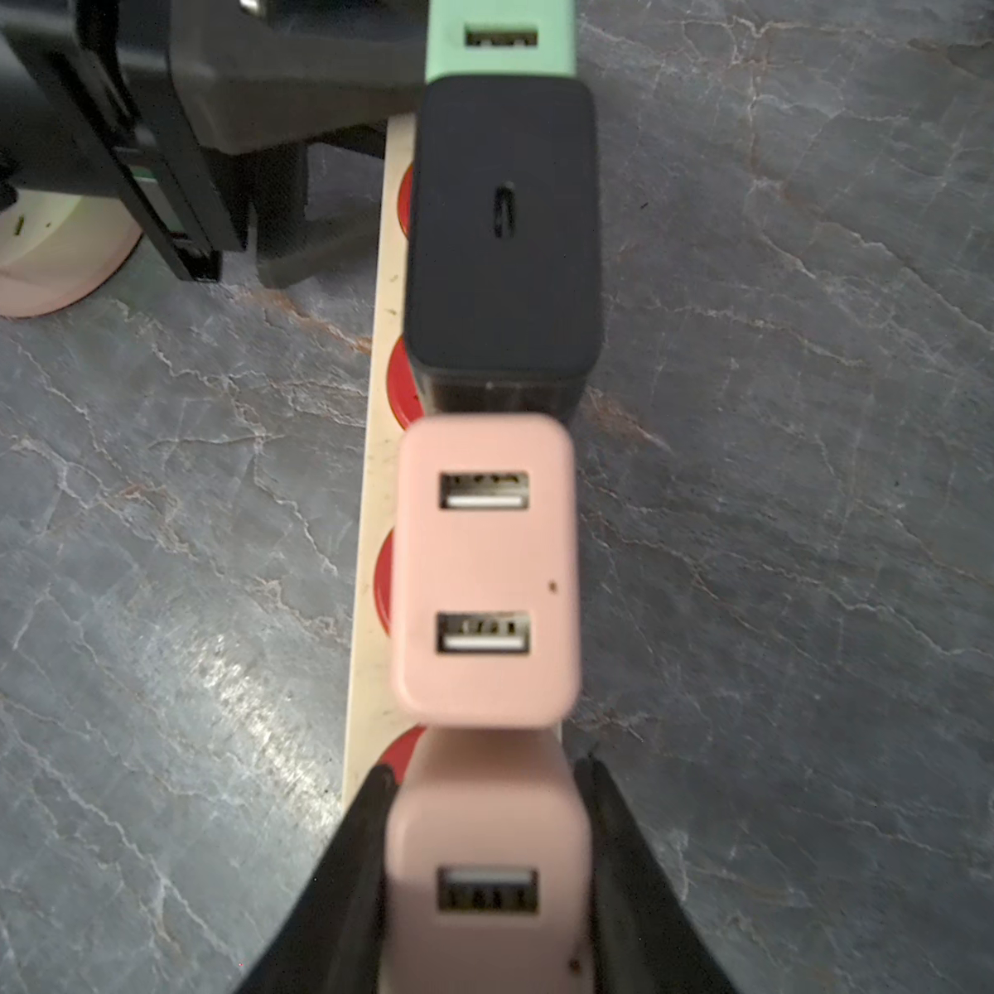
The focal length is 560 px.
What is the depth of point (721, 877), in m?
0.16
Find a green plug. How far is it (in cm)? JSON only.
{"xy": [497, 40], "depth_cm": 9.4}
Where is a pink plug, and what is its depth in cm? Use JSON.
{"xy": [488, 886], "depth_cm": 6.8}
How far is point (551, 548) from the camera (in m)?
0.07
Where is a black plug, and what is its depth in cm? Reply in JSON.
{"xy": [502, 224], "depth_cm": 7.9}
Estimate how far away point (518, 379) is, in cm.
7.3
